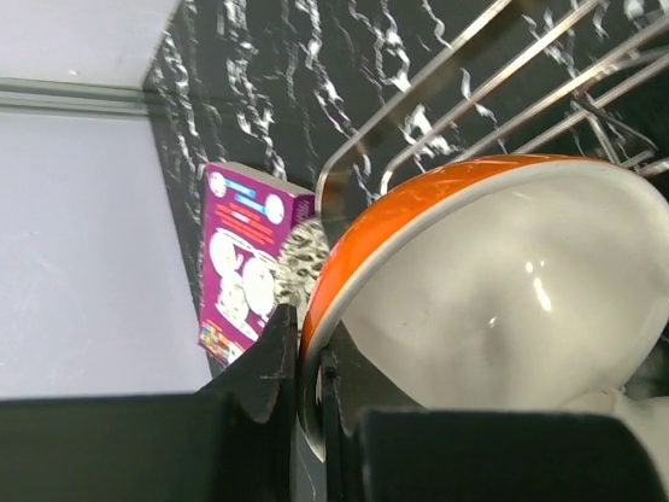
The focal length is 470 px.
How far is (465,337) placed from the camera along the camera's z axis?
15.5cm

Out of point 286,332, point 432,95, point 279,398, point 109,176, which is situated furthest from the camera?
point 109,176

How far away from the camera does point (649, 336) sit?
5.92 inches

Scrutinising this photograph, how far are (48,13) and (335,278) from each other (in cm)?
54.1

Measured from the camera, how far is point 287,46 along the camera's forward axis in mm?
383

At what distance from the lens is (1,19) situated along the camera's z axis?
47.0 centimetres

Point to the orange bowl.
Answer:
[500, 287]

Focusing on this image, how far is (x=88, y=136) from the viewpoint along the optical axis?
0.595 m

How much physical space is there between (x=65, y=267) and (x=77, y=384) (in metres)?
0.134

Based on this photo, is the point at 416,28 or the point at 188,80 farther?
the point at 188,80

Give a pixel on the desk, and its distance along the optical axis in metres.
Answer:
(283, 58), 0.387 metres

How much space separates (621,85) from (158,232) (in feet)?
1.768

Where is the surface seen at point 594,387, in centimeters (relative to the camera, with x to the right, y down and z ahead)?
(8.7, 4.6, 15.9)

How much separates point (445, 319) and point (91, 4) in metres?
0.531

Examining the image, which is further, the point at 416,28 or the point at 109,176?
the point at 109,176

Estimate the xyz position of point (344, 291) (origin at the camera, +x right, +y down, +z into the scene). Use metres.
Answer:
(0.002, 0.009, 0.106)

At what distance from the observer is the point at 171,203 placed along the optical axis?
598mm

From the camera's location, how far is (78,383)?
0.497 m

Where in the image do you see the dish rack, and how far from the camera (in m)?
(464, 76), 0.264 m

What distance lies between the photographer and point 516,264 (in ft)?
0.489
